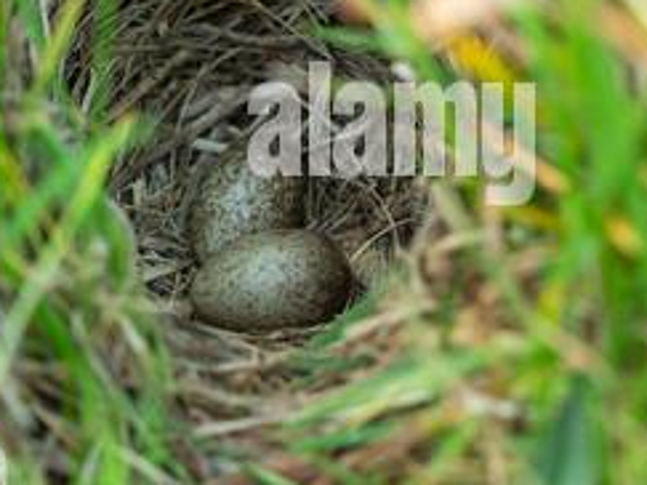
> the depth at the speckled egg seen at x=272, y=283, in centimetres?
44.4 centimetres
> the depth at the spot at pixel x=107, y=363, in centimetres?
36.2 centimetres
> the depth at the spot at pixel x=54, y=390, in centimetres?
35.5 centimetres
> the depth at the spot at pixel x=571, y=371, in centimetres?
33.7 centimetres
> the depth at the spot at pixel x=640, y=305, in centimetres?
33.8 centimetres
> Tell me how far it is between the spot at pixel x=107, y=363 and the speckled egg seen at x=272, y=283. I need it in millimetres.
85 millimetres
